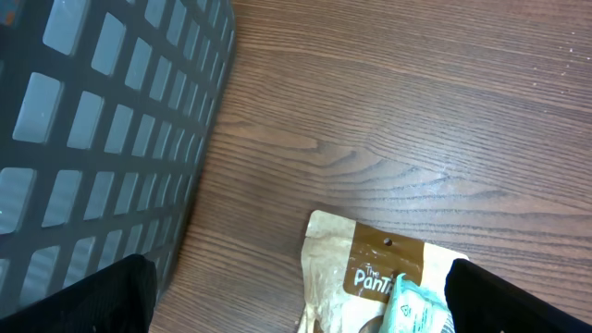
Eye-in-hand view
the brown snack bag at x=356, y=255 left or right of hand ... right
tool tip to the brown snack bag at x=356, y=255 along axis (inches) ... 5.4
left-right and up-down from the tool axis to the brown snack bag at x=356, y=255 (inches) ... 2.1 to the right / 4.7 down
